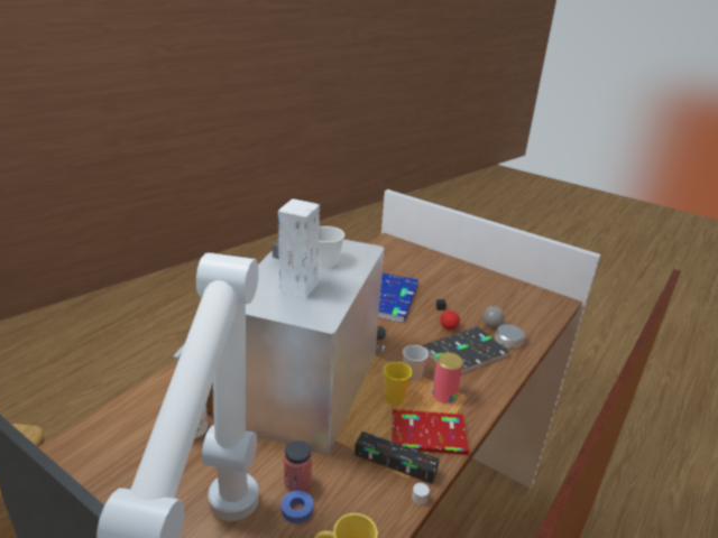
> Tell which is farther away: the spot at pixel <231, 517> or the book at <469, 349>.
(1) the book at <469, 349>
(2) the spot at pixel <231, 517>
(1) the book at <469, 349>
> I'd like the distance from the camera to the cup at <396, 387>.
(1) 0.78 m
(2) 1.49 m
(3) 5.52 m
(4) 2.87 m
(2) 1.49 m
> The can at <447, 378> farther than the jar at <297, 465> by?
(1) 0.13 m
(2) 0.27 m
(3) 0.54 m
(2) 0.27 m
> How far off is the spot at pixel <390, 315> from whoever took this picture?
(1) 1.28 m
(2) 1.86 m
(2) 1.86 m
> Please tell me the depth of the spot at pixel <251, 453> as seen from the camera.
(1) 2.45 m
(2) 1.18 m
(2) 1.18 m
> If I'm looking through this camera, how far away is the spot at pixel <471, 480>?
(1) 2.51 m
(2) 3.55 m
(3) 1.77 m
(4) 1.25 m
(1) 2.51 m
